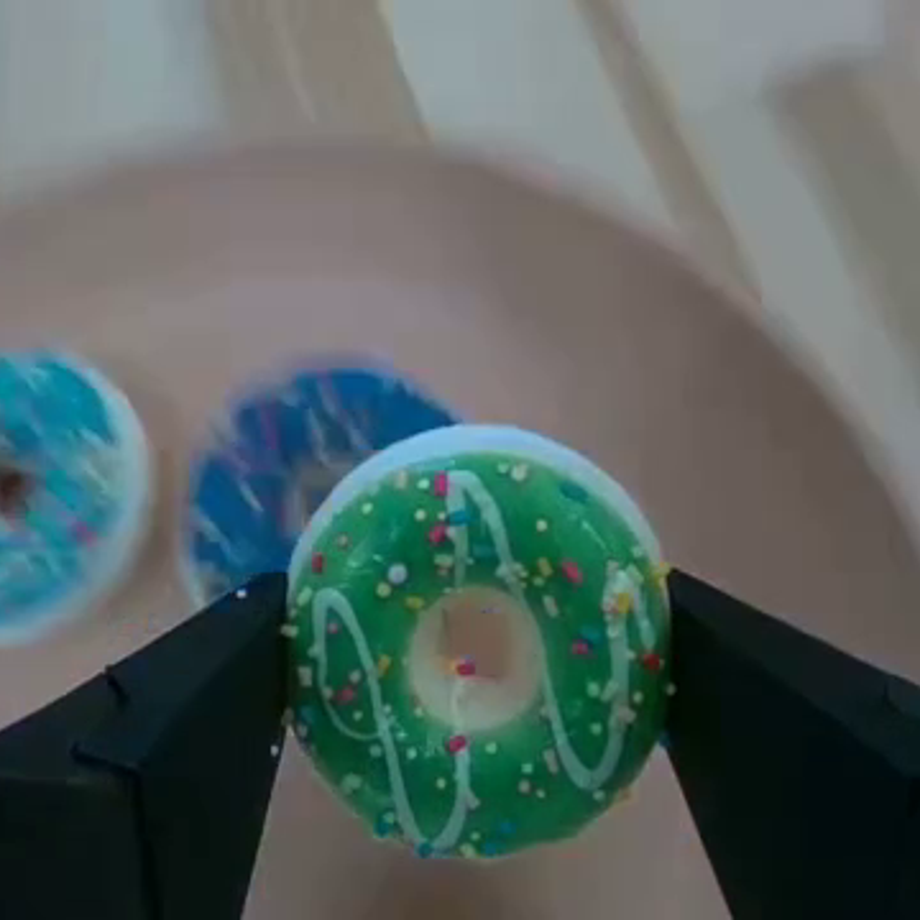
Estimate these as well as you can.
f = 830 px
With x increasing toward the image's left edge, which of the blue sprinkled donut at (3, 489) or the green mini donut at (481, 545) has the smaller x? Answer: the green mini donut
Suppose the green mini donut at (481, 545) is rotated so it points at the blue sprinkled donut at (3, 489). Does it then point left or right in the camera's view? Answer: left
